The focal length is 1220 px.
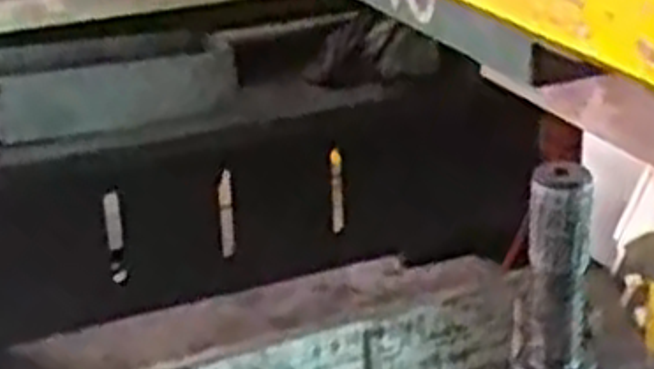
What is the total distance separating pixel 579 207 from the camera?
77.1 cm

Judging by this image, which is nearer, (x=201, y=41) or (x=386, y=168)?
(x=201, y=41)

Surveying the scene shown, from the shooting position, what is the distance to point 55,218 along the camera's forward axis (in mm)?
1254

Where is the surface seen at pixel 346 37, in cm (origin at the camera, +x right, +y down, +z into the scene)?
(2.1, -16.0, 134.8)

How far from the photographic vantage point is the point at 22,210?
3.969 feet

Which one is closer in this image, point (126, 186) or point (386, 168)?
point (126, 186)

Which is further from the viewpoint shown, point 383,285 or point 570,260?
point 383,285

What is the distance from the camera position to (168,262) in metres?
1.427

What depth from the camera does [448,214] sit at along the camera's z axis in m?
1.597

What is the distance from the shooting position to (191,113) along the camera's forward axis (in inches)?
51.77

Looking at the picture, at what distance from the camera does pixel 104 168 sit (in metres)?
1.290

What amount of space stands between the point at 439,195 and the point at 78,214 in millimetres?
491

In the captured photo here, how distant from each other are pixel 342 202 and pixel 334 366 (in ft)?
0.930

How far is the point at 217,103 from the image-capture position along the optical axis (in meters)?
1.327

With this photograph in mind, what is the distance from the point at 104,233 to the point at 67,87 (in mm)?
185

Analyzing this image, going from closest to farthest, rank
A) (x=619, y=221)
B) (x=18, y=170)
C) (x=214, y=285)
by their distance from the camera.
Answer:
(x=18, y=170) < (x=214, y=285) < (x=619, y=221)

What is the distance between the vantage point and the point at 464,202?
1594mm

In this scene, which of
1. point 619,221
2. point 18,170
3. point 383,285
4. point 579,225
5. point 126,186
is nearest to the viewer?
point 579,225

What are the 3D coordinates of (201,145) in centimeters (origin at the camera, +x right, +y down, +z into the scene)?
(-13.7, -4.2, 135.2)

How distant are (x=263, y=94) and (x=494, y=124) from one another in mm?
332

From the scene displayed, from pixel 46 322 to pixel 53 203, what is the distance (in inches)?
5.55

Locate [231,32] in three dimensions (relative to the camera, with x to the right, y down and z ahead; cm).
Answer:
(-9.9, -15.8, 129.4)

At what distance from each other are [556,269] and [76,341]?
33.64 inches
